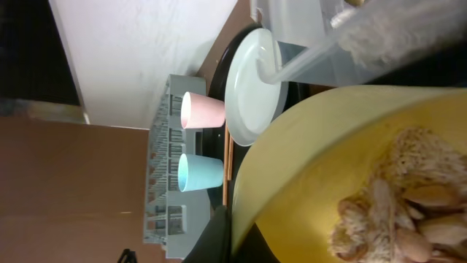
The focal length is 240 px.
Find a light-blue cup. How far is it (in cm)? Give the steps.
Position in the image: (200, 168)
Edges: (200, 155), (200, 188)
Size in the image = 188 - 155 = 33 px
Physical size: about 6.4 cm
Depth = focal length * physical size / size in the image = 240 * 6.4 / 33 = 46.5 cm
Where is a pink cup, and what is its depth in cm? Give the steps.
Position in the image: (203, 109)
Edges: (202, 96), (202, 127)
Size in the image = 127 - 96 = 31 px
Physical size: about 6.5 cm
Depth = focal length * physical size / size in the image = 240 * 6.5 / 31 = 50.3 cm
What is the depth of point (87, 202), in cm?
102.7
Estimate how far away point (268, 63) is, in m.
0.194
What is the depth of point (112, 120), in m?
1.125
